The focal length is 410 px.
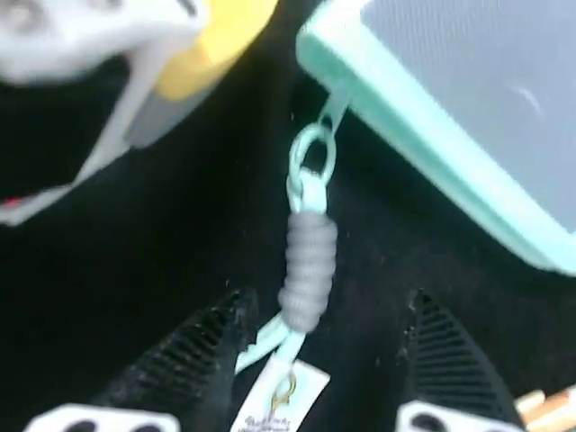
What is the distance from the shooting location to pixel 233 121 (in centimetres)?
13.1

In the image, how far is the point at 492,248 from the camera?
14.3 cm

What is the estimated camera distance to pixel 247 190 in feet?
0.445

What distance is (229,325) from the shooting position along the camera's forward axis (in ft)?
0.346

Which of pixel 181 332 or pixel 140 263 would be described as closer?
pixel 181 332

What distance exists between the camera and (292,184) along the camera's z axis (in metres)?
0.135

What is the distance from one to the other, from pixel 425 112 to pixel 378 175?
2.5 centimetres

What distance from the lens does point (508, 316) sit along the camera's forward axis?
0.147m

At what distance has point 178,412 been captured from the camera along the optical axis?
3.07 inches

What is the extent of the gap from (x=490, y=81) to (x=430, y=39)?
2.4cm

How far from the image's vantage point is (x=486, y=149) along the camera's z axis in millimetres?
136

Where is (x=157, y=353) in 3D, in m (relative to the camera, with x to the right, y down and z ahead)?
(-0.027, 0.031, 0.090)

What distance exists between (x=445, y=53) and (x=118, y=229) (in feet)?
0.395

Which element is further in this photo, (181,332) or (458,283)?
(458,283)

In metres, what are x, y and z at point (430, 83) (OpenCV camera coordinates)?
(0.047, -0.041, 0.131)

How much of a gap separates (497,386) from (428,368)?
0.013 meters
